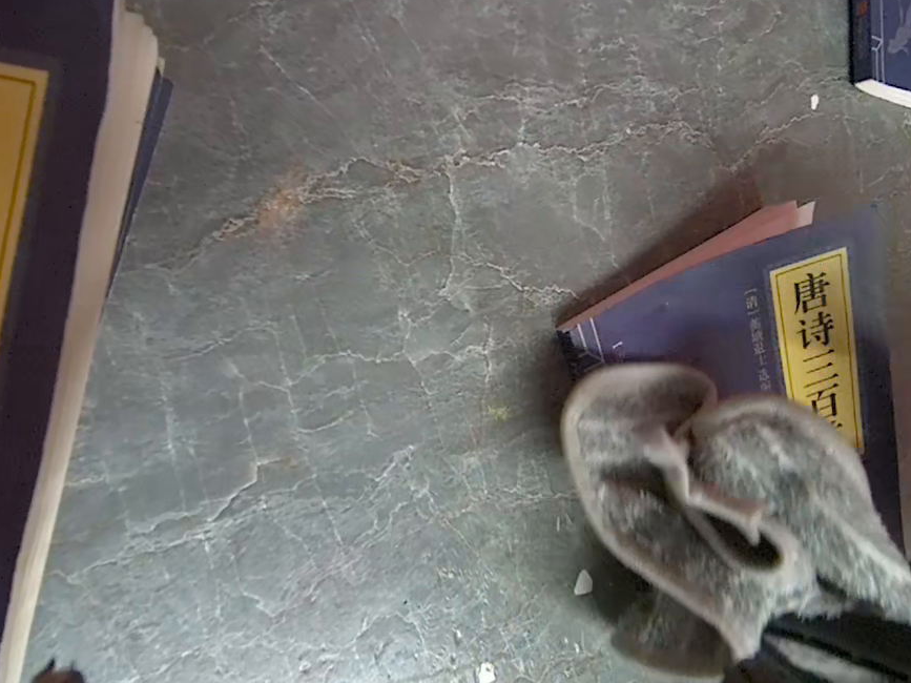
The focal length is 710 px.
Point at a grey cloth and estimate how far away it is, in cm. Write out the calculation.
Position in the image: (727, 495)
Opposite edges: (600, 538), (861, 469)
Apparent span = sqrt((861 - 600)^2 + (538 - 469)^2) = 270 px
Actual span: about 8.7 cm
Depth = focal length * actual span / apparent span = 710 * 8.7 / 270 = 22.9 cm
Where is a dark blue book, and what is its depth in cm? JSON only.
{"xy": [763, 311], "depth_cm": 28.6}
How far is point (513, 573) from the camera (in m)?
0.249
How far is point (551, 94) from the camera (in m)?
0.266
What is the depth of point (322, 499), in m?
0.218
